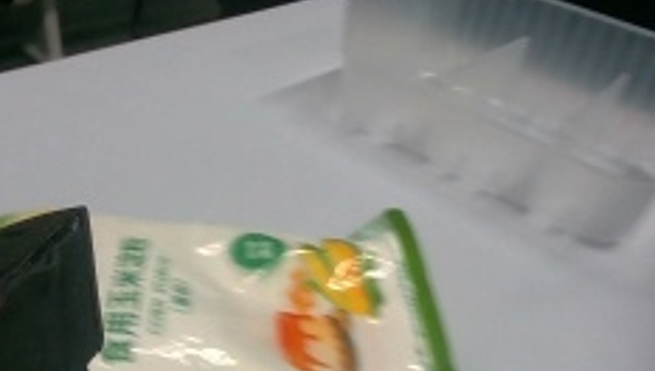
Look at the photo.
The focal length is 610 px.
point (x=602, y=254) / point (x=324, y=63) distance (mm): 283
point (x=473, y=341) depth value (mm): 282
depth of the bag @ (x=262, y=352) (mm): 222
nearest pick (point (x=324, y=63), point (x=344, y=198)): point (x=344, y=198)
